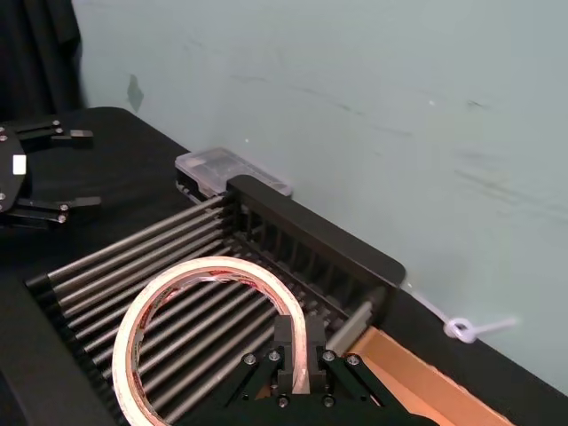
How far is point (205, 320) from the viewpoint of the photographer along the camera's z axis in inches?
12.99

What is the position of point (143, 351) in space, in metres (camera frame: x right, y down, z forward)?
(-0.123, 0.115, 0.299)

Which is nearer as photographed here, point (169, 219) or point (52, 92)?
point (169, 219)

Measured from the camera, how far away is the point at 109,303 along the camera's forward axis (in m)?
0.334

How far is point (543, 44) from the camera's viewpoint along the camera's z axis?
24.7 cm

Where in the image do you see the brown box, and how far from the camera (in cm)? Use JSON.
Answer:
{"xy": [417, 382], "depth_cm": 30.1}

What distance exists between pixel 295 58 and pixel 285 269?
24.4 centimetres

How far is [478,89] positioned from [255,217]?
249 mm

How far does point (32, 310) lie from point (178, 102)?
0.471 metres

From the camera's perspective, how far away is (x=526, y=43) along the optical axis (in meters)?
0.253

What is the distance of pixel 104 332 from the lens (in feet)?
1.029

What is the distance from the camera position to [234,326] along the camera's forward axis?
334 millimetres

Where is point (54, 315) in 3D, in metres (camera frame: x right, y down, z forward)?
(-0.195, 0.082, 0.292)

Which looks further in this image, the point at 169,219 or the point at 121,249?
the point at 169,219

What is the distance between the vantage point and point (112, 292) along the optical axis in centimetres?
33.1

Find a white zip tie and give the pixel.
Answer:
(466, 331)

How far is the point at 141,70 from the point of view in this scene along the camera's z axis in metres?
0.676

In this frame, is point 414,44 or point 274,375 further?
point 414,44

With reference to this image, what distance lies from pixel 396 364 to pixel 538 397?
0.446 ft
